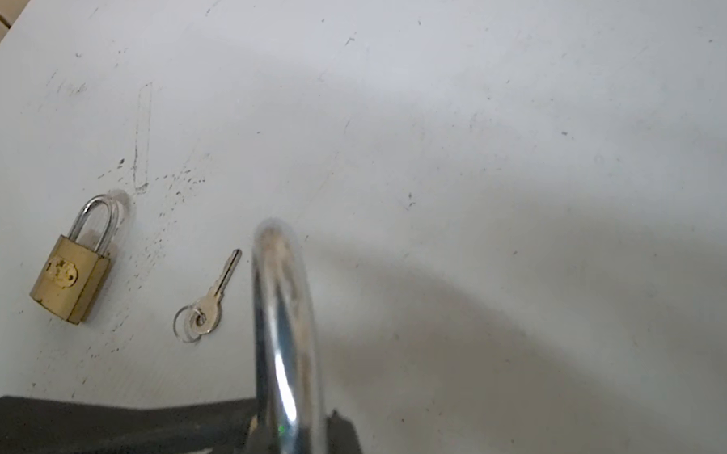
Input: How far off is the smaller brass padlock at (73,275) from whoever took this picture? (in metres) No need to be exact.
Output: About 0.31 metres
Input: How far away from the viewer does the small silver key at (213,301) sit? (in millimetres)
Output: About 280 millimetres
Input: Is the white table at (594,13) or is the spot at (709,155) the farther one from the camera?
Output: The white table at (594,13)
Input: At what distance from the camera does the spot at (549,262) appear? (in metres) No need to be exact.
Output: About 0.22 metres
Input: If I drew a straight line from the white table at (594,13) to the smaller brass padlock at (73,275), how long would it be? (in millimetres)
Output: About 306 millimetres
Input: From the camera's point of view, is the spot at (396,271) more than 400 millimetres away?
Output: No
